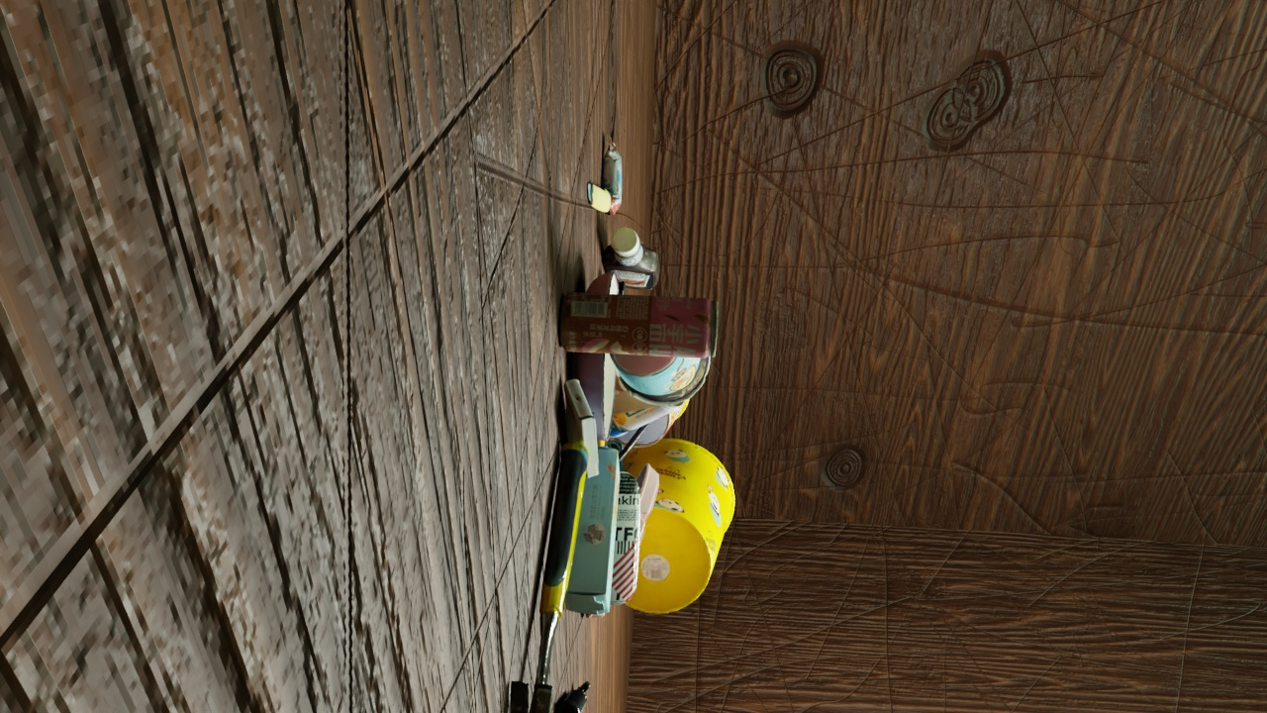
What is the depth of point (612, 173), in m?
1.209
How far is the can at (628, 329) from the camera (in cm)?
86.9
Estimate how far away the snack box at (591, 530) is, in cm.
102.1
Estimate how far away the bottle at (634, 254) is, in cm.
128.4
